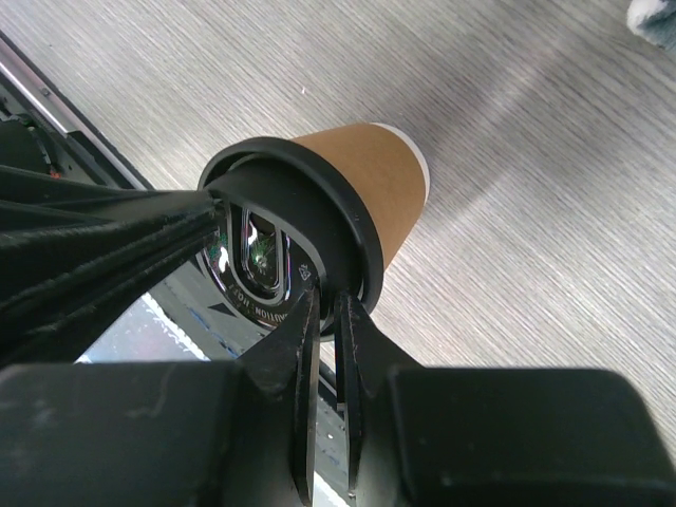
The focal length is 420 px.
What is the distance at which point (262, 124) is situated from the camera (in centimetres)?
26.1

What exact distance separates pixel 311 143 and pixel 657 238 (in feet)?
0.493

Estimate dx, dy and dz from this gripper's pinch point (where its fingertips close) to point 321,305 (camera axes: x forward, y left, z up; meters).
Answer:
(0.001, 0.004, -0.001)

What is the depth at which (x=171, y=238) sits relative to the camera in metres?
0.125

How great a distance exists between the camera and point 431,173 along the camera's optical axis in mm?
215

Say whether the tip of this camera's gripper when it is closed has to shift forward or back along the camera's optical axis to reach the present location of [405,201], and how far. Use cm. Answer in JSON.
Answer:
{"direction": "forward", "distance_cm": 3.3}

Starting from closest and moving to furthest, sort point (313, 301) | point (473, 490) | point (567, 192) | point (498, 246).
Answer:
1. point (473, 490)
2. point (313, 301)
3. point (567, 192)
4. point (498, 246)

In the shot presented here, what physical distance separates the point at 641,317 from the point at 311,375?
171 mm

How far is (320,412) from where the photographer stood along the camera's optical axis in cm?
38.4

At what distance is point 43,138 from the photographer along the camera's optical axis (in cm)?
40.3

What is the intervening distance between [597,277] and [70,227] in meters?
0.210

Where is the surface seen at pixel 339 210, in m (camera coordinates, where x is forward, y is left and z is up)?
(0.143, 0.000, 0.015)

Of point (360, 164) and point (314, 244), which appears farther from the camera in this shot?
point (360, 164)

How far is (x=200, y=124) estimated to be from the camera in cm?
29.2

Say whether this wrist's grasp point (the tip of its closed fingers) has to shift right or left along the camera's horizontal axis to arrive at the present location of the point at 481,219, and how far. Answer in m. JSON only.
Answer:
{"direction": "right", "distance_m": 0.075}

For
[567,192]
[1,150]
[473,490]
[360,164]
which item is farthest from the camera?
[1,150]

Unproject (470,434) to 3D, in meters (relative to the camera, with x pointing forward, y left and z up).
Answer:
(0.031, -0.010, -0.014)

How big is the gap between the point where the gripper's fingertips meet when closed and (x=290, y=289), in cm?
1.8

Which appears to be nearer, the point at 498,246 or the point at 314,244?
the point at 314,244

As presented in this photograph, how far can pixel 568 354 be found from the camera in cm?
22.0

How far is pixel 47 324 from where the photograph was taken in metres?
0.095

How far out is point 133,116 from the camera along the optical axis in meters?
0.331

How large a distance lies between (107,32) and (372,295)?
29.3cm

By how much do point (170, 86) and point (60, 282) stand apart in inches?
9.43

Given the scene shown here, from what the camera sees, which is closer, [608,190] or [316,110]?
[608,190]

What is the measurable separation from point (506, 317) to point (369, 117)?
0.437ft

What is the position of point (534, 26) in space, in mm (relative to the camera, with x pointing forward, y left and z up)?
(162, -77, 90)
